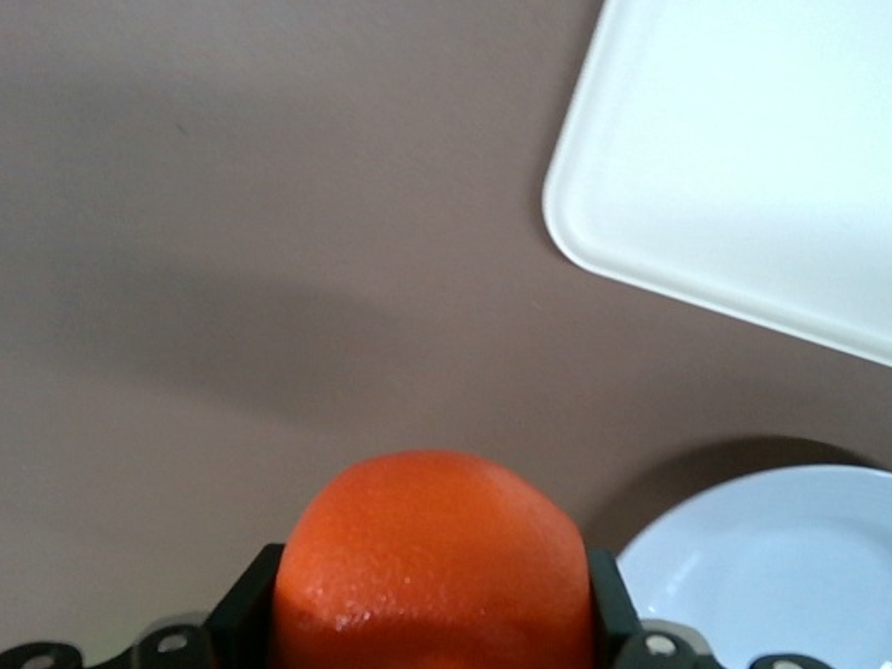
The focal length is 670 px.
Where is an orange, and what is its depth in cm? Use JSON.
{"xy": [433, 604], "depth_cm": 11.4}
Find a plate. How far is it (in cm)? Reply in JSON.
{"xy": [853, 566], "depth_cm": 35.0}
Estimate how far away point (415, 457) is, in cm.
14.4
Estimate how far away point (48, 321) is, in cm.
35.8
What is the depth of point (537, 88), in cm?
29.4
